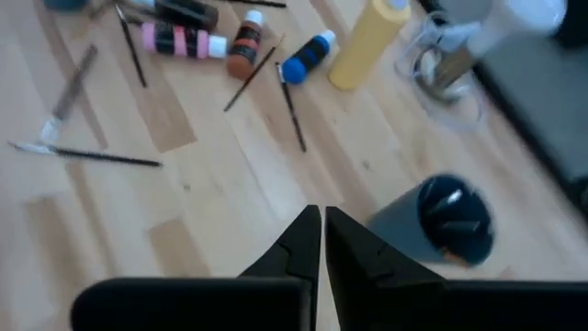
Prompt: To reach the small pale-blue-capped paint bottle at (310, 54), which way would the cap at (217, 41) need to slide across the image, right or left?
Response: right

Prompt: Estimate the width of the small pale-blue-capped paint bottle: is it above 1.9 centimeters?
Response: yes

